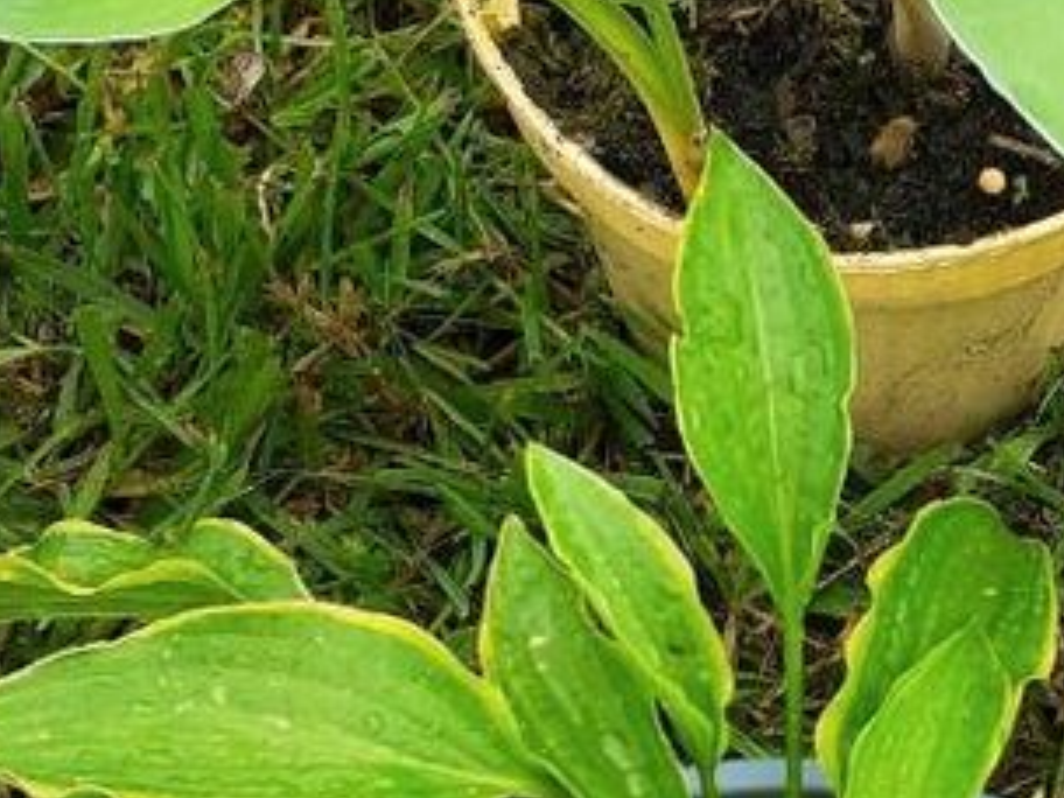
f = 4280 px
Depth-wise, of point <575, 593> and point <348, 180>, the nearer is point <575, 593>.
The distance from the camera to the cream ceramic pot seen at <904, 306> is 87.0 cm.
The estimated depth of point <432, 229> from the camera is 98.3 cm.
Straight-line distance, point <348, 180> to the cream ceramic pot seen at <904, 306>: 17.6 cm.
The distance of point <432, 229> from point <575, 593> is about 23.5 cm.
Point <859, 183> sits 89.2 cm from the camera.
